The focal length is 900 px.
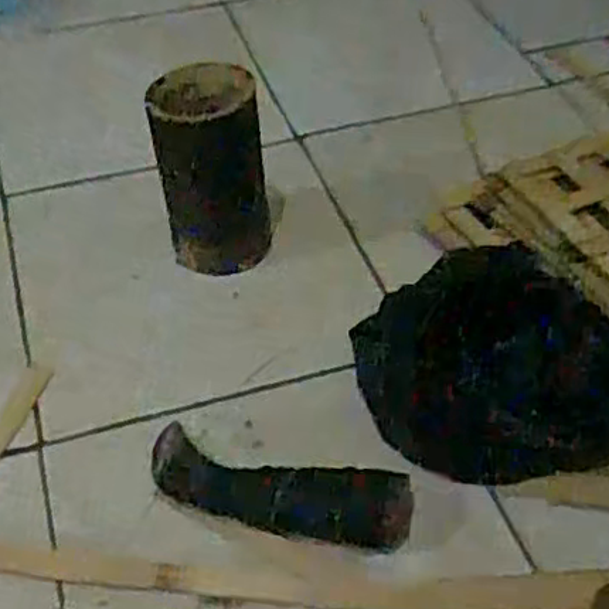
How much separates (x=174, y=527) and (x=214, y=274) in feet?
0.796

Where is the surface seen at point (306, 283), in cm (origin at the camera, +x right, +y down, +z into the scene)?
(0.2, -1.8, 79.0)

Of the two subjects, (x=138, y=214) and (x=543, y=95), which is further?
(x=543, y=95)

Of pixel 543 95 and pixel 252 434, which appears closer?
pixel 252 434

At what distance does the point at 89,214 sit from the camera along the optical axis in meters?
0.825

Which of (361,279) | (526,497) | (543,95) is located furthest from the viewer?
(543,95)

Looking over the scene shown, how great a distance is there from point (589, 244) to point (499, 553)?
27.5 centimetres

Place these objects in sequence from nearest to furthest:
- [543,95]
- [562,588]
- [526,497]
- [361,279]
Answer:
[562,588] → [526,497] → [361,279] → [543,95]

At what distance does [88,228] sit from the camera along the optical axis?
0.811 metres

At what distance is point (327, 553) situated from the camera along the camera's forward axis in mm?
614

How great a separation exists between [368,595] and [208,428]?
17.1 cm

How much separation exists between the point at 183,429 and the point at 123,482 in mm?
59

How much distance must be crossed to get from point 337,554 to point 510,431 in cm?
15.9

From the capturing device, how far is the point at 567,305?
694 millimetres

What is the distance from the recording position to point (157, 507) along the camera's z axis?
631mm

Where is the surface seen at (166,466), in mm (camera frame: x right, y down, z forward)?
(-98, 115, 643)

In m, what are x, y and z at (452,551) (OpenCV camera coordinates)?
(0.100, 0.167, 0.617)

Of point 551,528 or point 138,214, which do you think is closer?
point 551,528

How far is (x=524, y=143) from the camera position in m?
0.999

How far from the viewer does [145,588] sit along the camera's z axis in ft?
1.949

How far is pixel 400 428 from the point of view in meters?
0.671

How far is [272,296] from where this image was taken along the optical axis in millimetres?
789

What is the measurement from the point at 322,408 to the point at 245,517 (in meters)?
0.106
